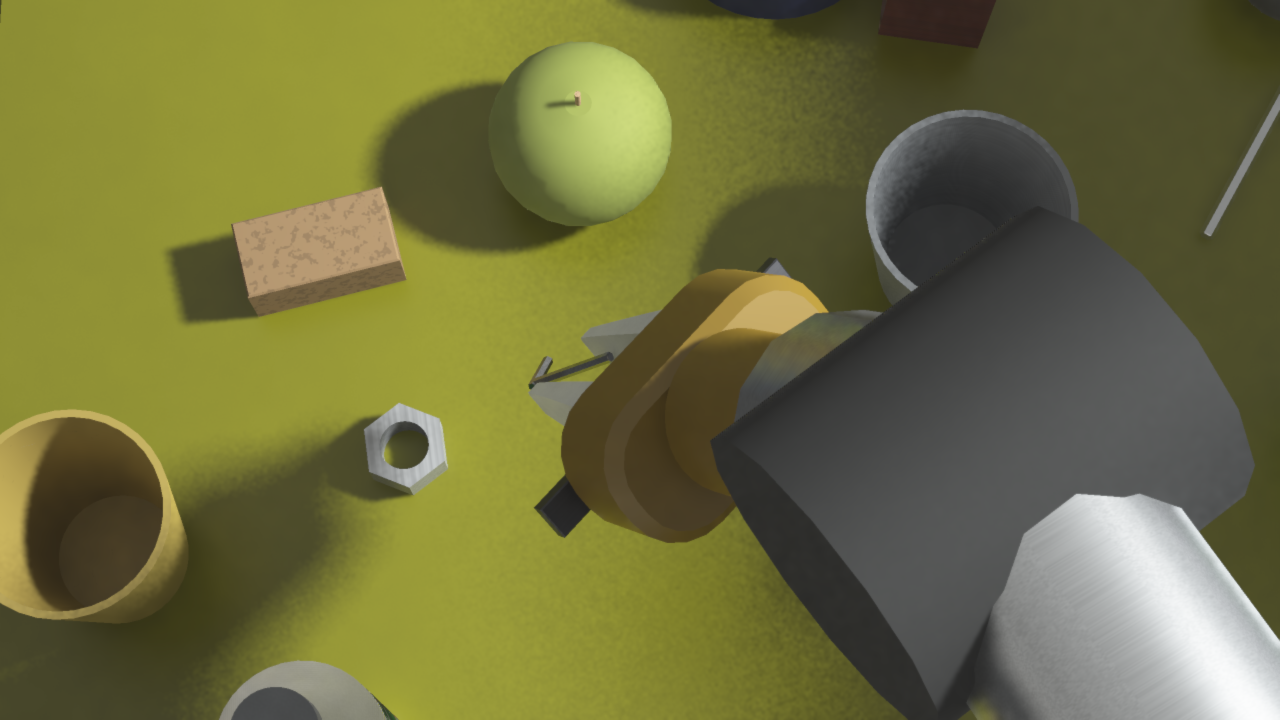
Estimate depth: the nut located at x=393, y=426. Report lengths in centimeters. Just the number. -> 93.8
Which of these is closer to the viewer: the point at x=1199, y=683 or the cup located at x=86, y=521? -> point at x=1199, y=683
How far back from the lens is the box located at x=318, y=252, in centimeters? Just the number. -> 94.0
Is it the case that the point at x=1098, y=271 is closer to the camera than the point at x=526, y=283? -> Yes
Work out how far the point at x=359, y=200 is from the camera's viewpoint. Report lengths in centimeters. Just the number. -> 94.6
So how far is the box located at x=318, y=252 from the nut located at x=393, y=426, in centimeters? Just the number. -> 8.1
